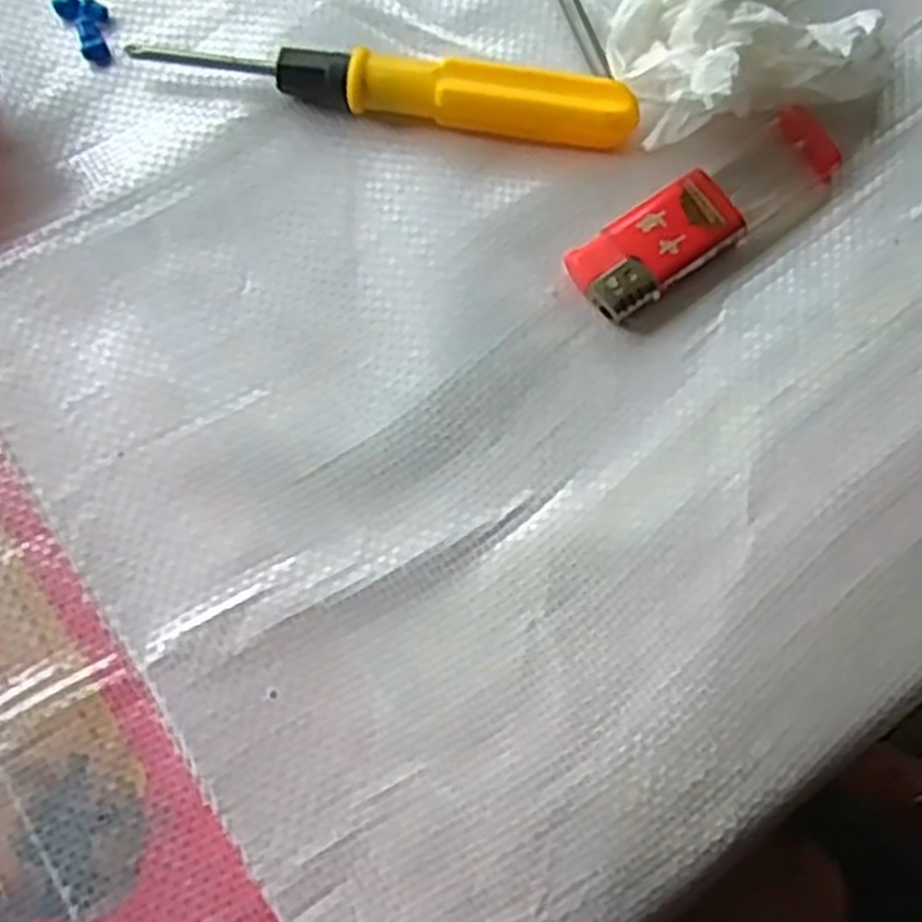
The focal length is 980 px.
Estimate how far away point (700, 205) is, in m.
0.27
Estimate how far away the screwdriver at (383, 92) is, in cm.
28.0
